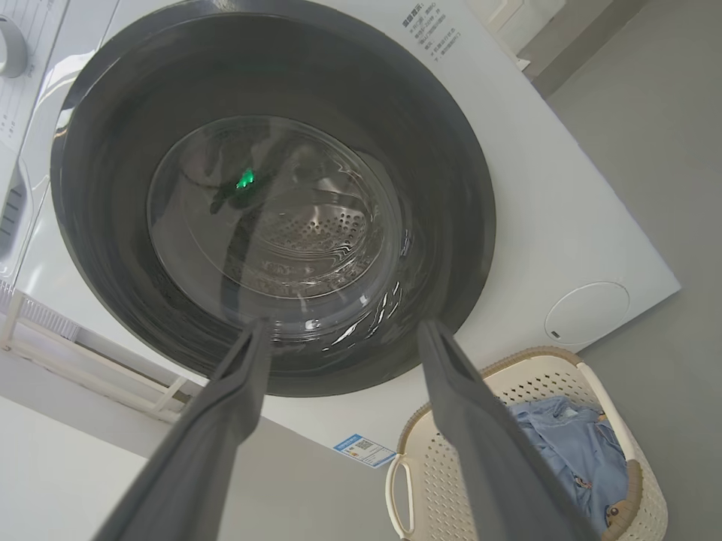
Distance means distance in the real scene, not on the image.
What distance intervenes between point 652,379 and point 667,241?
22.4 cm

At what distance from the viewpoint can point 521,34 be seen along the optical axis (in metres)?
1.109

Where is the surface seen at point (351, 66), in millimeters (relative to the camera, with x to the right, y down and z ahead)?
(-7, -159, 284)

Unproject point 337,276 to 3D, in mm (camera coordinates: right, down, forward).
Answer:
(-32, 9, 487)

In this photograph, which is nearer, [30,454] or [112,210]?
[112,210]

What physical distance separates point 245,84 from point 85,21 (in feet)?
0.515

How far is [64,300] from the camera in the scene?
0.470 meters

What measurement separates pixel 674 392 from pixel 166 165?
63.4cm

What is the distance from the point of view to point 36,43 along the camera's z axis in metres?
0.304

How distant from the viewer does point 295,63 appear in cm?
28.8

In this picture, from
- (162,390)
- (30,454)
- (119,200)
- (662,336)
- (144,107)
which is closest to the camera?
(144,107)

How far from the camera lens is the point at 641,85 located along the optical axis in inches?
31.93

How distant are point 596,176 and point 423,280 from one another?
20.3 centimetres

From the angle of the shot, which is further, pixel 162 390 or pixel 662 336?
pixel 162 390

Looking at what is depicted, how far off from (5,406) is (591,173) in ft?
5.783

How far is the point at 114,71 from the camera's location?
0.288 meters

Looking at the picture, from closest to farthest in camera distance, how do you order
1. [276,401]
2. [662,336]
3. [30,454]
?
[662,336] < [276,401] < [30,454]

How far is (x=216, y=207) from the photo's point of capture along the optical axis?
0.432 metres

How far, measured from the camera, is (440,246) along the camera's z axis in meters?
0.388

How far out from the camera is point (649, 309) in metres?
0.518

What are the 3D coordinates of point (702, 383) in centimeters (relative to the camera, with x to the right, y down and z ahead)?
(38.9, 12.9, 42.6)

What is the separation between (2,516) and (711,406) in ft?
5.910

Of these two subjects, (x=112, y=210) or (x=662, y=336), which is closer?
(x=112, y=210)
